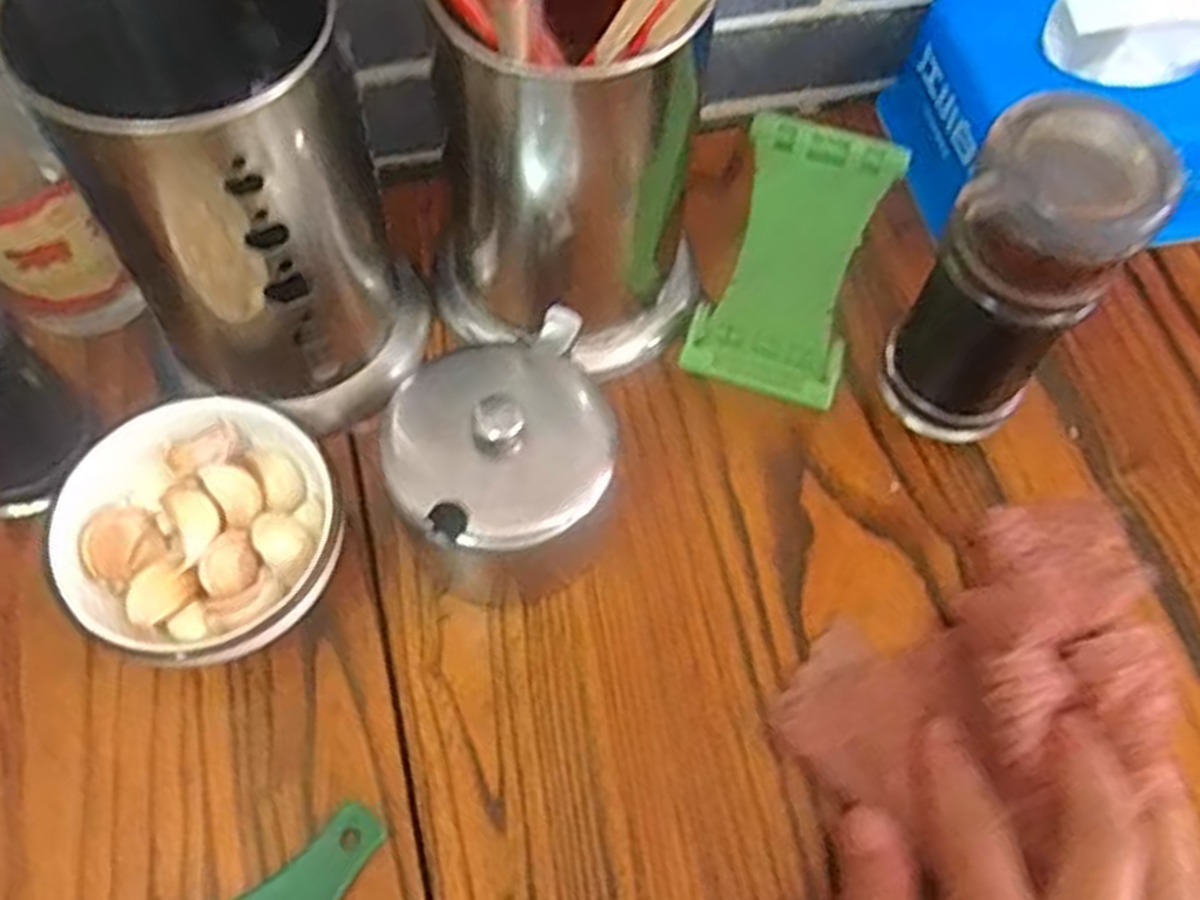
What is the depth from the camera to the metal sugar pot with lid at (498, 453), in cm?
36.9
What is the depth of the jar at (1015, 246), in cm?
37.7
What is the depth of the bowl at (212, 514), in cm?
37.1
